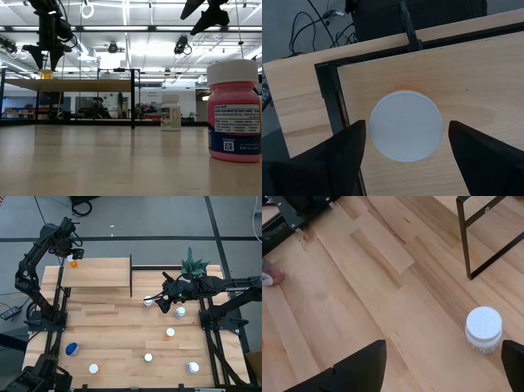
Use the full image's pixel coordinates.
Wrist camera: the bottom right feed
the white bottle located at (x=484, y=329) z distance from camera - 26.7 centimeters
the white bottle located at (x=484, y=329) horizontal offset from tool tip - right by 6.1 centimeters
